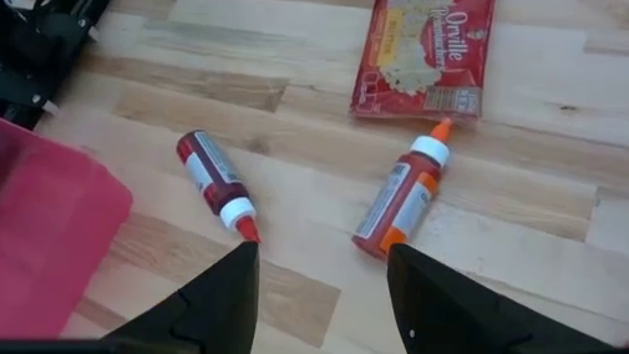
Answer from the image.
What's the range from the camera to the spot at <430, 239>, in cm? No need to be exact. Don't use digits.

Thirty-one centimetres

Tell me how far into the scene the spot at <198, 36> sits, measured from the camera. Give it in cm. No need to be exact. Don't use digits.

Forty-five centimetres

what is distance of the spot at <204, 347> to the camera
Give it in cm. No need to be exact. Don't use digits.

Six centimetres

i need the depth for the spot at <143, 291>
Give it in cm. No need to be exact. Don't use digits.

Thirty-five centimetres

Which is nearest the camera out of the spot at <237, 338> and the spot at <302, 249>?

The spot at <237, 338>

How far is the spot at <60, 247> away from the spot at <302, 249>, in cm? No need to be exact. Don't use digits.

Twenty centimetres

